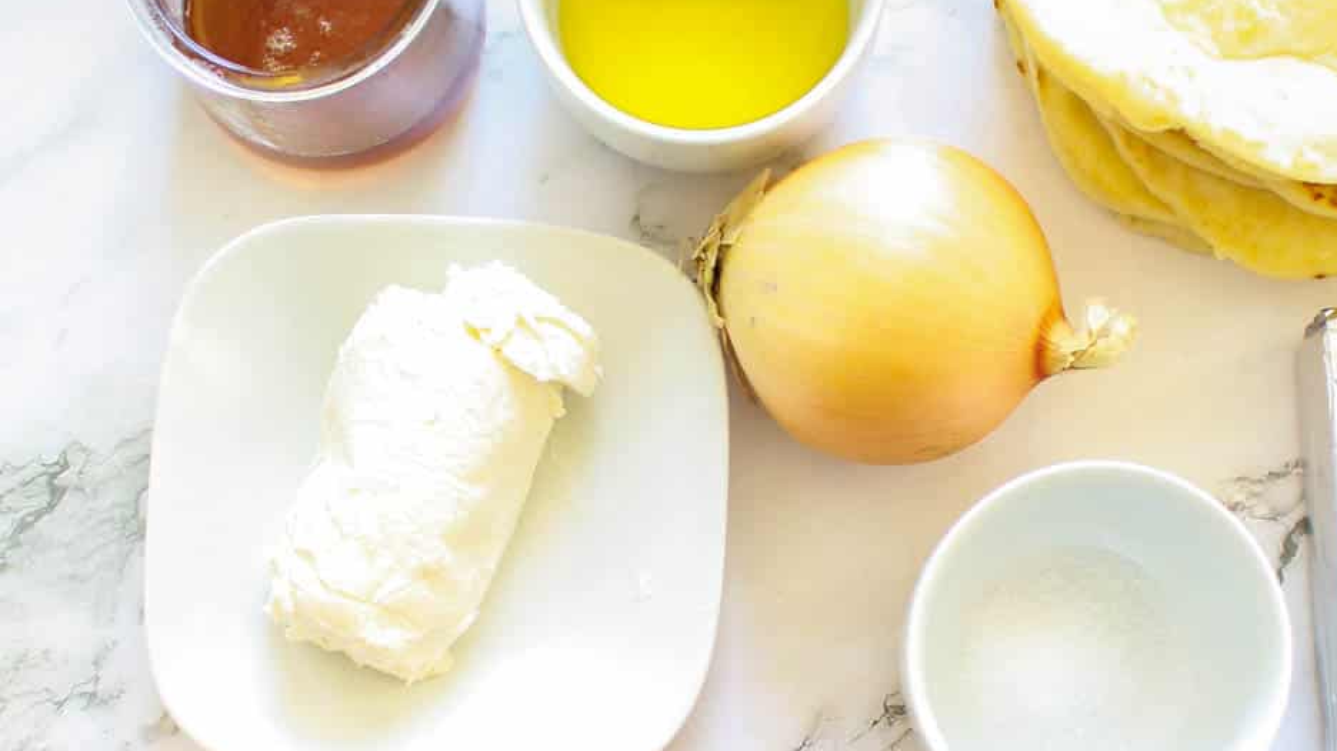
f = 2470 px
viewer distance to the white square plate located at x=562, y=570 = 550mm
